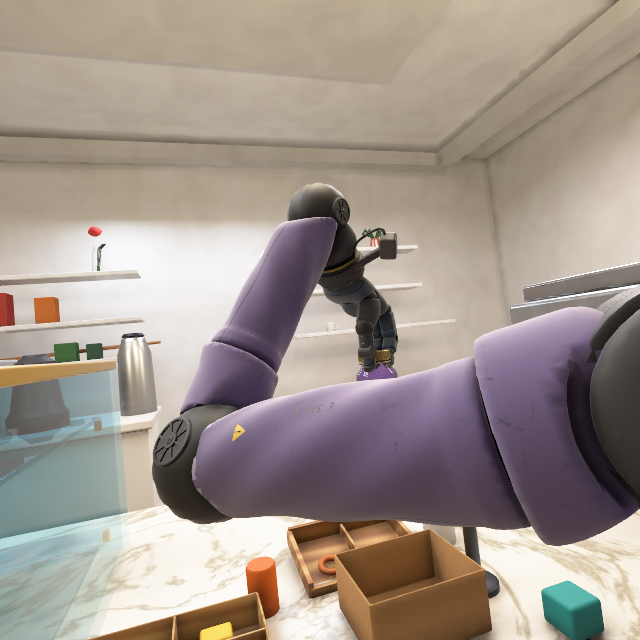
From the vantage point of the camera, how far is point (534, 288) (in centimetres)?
115.0

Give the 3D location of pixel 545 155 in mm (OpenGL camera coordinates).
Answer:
(2133, 1556, -3906)

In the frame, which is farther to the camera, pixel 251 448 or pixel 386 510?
pixel 251 448

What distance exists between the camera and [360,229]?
13.613ft

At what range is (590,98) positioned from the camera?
11.277ft

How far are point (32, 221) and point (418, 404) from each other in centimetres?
399.1

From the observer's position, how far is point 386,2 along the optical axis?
7.457 feet

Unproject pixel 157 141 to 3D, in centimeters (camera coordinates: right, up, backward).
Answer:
(-140.1, 153.8, -355.8)

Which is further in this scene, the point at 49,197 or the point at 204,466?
the point at 49,197

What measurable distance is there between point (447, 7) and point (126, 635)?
10.142 ft

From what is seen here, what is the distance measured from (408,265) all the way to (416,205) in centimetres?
65.9

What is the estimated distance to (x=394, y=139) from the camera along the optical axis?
398.6 centimetres

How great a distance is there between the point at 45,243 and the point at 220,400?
3742mm

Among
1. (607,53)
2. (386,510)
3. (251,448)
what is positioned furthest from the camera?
(607,53)

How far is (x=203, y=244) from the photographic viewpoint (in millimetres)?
3692

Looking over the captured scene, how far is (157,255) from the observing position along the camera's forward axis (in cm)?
357.2

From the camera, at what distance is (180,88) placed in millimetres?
2890

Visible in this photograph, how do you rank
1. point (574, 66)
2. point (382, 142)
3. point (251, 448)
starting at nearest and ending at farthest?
point (251, 448)
point (574, 66)
point (382, 142)

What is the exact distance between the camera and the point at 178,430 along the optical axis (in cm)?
31.5

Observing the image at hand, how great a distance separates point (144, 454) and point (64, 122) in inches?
110.97

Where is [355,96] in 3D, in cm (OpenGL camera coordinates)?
(27.6, 173.7, -320.9)

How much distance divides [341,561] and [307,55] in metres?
2.87

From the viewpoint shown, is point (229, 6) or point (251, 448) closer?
point (251, 448)
